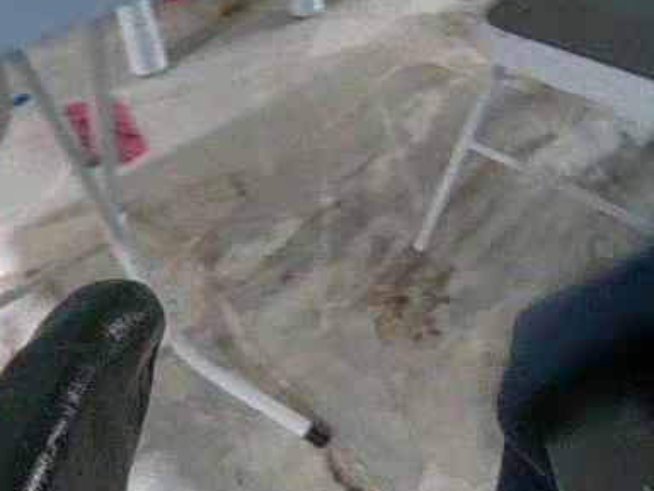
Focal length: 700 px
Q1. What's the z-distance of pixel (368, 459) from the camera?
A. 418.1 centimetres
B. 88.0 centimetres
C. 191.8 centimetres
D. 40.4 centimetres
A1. B.

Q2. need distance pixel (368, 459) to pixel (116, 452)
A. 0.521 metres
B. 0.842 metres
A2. B.

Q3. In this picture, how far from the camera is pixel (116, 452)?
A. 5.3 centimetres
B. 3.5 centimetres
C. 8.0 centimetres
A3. C.

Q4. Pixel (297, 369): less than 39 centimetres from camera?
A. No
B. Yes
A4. A.

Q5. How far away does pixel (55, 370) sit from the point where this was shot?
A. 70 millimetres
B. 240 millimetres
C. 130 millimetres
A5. A.

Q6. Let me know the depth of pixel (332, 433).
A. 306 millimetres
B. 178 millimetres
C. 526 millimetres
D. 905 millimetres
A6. D.

